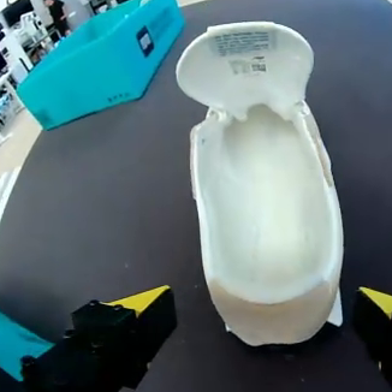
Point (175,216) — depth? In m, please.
Maybe 0.272 metres.

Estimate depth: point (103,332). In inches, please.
Looks like 2.6 inches.

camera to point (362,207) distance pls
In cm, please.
Roughly 20.2 centimetres.

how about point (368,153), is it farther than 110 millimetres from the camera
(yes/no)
Yes

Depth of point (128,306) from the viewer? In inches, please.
Somewhere near 3.4 inches.

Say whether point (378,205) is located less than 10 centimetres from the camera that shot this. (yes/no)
No

